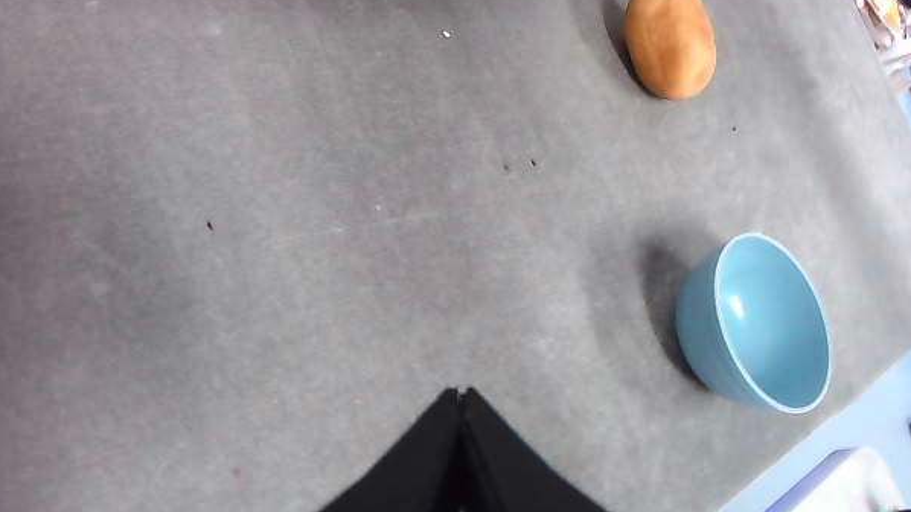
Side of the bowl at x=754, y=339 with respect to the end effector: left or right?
Right.
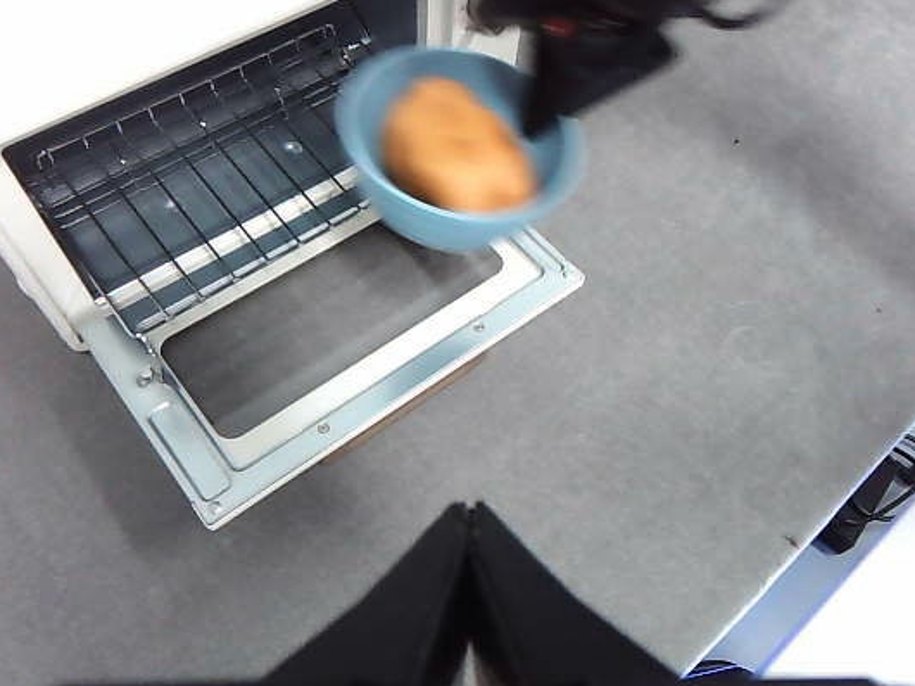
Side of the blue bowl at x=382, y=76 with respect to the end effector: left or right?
Left.
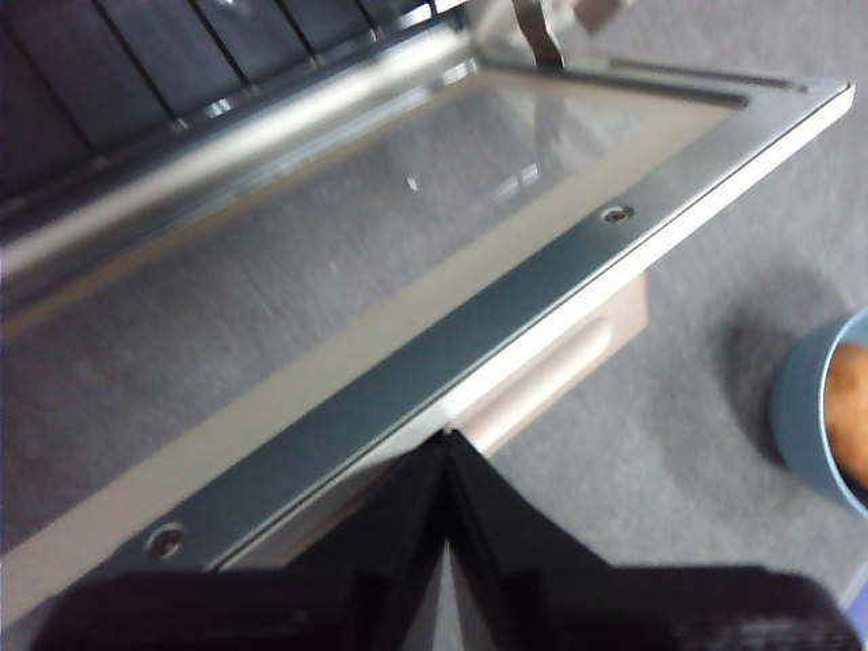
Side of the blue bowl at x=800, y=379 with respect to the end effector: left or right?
Right.
